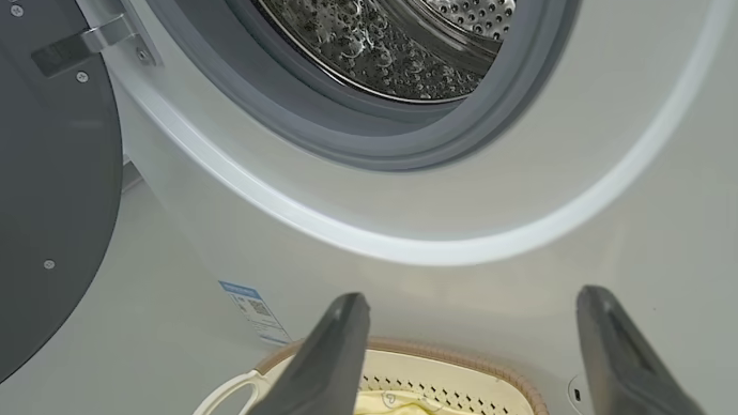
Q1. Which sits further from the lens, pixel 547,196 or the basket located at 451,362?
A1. The farther one is the basket located at 451,362.

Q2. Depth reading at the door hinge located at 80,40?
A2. Estimated at 41.6 cm.

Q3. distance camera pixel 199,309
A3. Its depth is about 83.0 cm.

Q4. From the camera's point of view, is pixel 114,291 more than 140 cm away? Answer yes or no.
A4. no

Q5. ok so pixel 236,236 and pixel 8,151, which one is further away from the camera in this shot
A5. Pixel 236,236 is deeper.

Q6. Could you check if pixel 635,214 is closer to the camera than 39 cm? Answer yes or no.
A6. yes

